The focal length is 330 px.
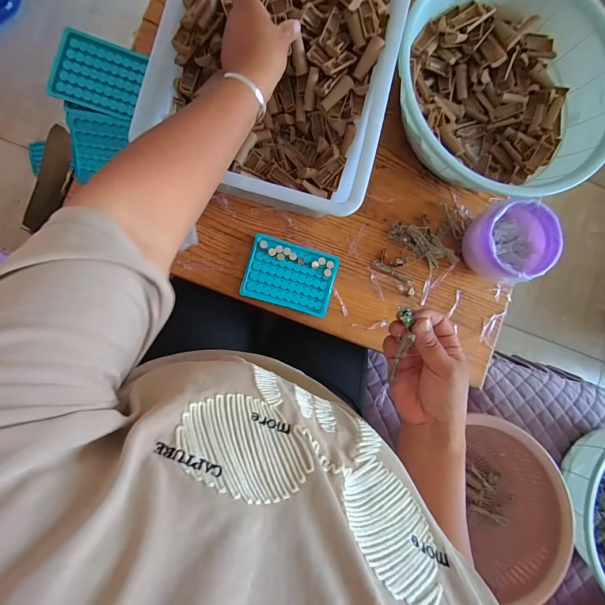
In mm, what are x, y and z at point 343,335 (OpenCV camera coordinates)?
(62, 52, 523)

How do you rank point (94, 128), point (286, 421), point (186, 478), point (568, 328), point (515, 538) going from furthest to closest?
1. point (568, 328)
2. point (515, 538)
3. point (94, 128)
4. point (286, 421)
5. point (186, 478)

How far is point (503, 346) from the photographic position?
3.840 ft

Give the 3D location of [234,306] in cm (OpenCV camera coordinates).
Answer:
(-12.5, 0.8, 59.5)

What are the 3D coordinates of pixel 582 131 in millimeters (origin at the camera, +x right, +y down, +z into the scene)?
(413, -254, 516)

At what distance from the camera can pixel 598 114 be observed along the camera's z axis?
1.660 feet

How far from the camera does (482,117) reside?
54.3 cm

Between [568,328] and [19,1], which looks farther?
[568,328]

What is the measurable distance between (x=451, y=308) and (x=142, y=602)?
53.8 cm

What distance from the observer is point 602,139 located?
0.484m

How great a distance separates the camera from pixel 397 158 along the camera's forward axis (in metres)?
0.548

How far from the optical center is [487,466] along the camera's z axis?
634 millimetres

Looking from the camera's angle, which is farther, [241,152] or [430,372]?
[241,152]

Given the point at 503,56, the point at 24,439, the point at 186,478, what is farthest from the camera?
the point at 503,56

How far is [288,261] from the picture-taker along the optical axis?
0.498 metres

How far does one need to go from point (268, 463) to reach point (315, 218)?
39.5 cm

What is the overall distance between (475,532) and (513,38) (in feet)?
2.637

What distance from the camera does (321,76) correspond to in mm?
445

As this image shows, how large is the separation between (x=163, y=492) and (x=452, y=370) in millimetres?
276

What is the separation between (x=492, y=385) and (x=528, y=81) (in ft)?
1.722

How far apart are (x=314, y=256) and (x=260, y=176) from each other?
13.7cm

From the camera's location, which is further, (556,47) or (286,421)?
(556,47)

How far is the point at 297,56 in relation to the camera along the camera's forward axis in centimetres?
43.3
